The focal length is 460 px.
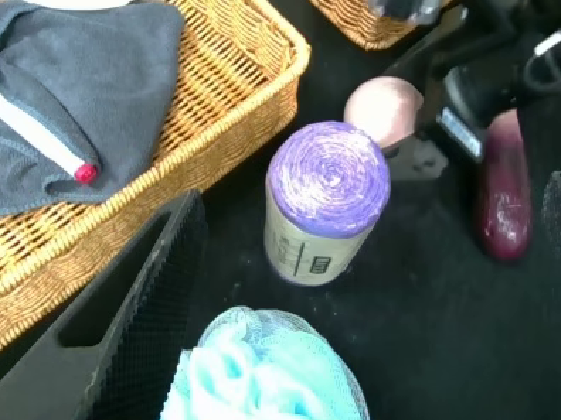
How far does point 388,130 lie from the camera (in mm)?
315

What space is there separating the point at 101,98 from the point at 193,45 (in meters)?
0.092

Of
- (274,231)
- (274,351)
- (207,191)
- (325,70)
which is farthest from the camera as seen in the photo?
(325,70)

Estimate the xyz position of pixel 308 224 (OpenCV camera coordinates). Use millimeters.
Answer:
(14, 7, 224)

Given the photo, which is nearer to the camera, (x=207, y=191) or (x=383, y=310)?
(x=383, y=310)

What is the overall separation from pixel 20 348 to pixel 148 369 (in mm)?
255

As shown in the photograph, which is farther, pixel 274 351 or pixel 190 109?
pixel 190 109

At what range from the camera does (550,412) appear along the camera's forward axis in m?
0.299

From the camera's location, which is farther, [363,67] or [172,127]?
[363,67]

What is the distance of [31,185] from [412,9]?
0.261 m

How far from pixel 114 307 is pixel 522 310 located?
32.5 centimetres

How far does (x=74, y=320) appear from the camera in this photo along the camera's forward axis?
80 millimetres

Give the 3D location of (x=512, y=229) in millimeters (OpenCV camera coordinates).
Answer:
(168, 14, 313)

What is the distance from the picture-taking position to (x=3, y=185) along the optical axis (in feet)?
1.037

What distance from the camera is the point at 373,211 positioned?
0.226 metres

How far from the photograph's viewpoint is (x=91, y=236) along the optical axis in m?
0.271

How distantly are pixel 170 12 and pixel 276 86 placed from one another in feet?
0.426

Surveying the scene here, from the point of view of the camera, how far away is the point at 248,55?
14.59 inches

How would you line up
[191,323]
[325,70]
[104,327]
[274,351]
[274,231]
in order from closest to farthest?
[104,327] < [274,351] < [274,231] < [191,323] < [325,70]

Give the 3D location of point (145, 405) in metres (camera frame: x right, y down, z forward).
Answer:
(-0.023, 0.034, 0.083)

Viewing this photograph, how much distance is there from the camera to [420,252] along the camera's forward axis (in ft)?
1.097

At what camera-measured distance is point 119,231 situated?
292 mm

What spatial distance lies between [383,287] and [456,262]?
2.49 inches
